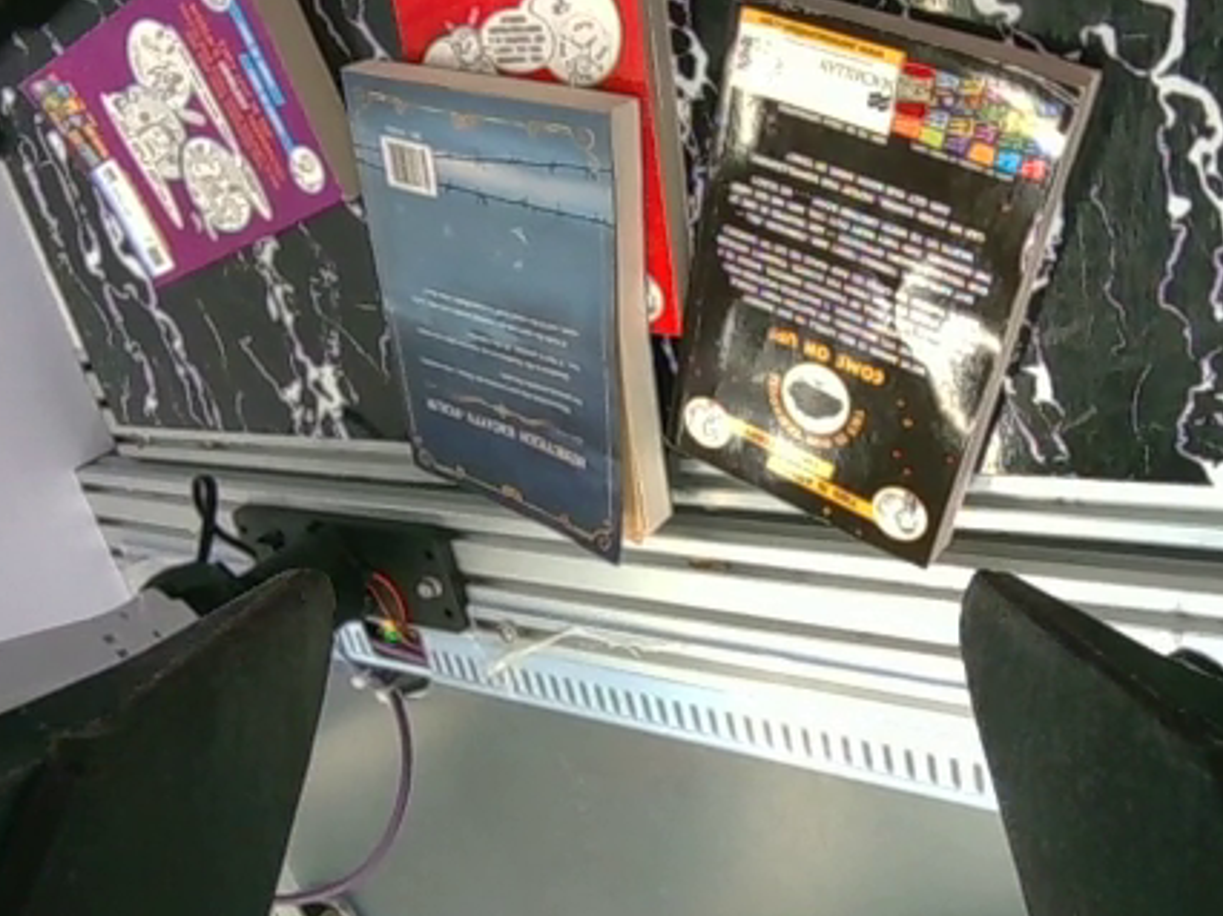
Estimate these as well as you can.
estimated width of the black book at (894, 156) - 128 millimetres
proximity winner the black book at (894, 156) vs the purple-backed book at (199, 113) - the black book
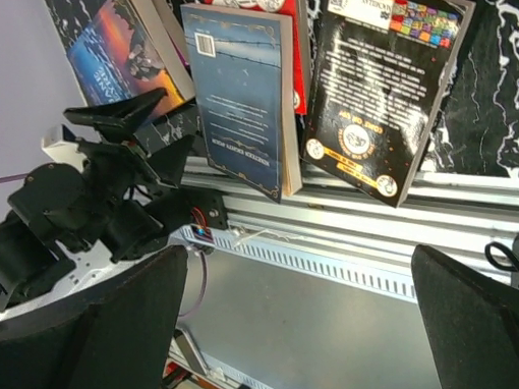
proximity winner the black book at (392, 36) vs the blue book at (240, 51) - the black book
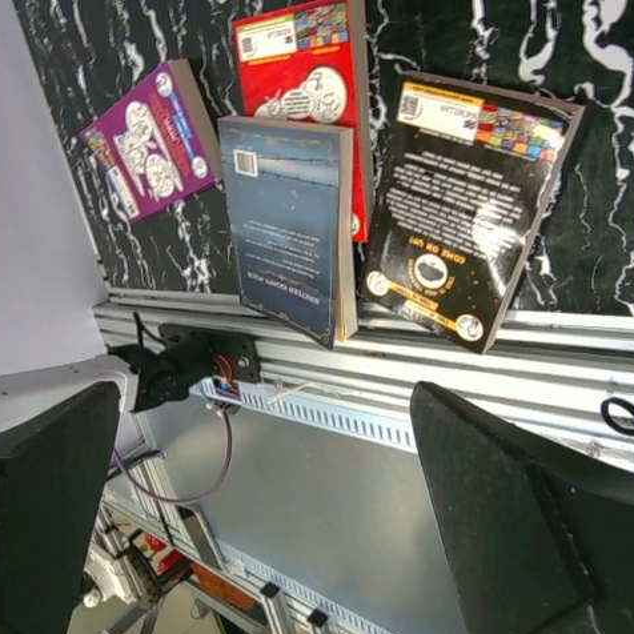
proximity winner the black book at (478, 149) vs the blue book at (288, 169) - the black book
